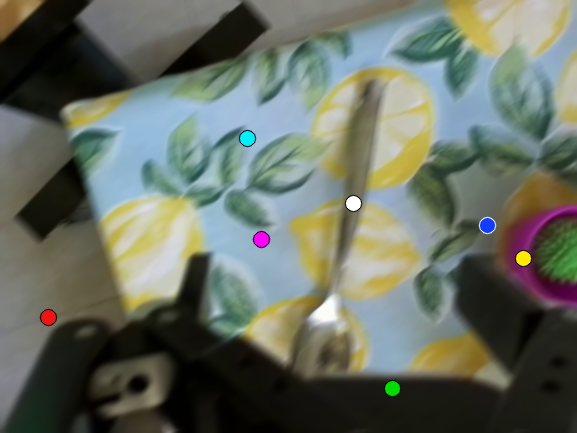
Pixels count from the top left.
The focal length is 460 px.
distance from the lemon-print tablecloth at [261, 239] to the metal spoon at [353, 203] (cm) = 6.2
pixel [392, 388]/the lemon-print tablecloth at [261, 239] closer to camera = pixel [392, 388]
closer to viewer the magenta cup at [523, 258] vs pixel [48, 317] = magenta cup at [523, 258]
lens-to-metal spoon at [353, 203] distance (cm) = 29.4
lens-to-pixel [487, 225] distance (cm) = 31.0
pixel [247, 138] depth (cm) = 28.9
